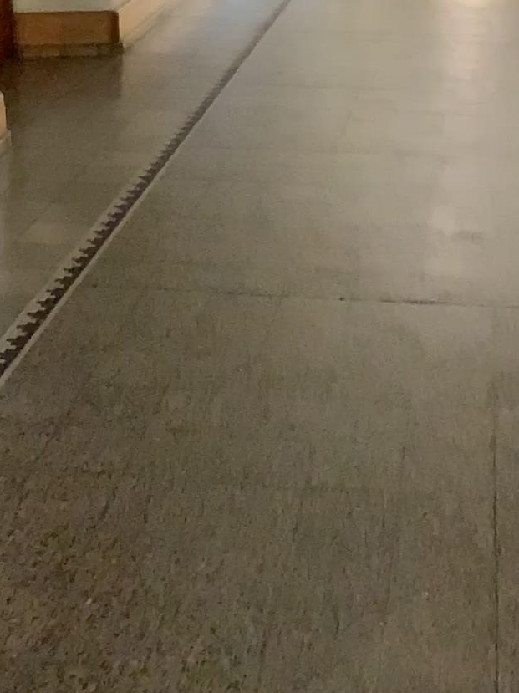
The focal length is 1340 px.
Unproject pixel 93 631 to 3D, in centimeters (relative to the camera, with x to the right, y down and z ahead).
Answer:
(-29, 50, 249)

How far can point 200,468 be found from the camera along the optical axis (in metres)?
2.99

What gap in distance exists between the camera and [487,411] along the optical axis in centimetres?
319

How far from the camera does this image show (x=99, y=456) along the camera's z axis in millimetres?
3039

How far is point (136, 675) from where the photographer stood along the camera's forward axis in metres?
2.38

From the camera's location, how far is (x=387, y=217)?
434cm

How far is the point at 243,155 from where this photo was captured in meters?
4.92

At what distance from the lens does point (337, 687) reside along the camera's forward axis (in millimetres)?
2341

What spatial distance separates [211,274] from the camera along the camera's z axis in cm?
397

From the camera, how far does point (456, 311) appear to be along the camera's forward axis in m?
3.70
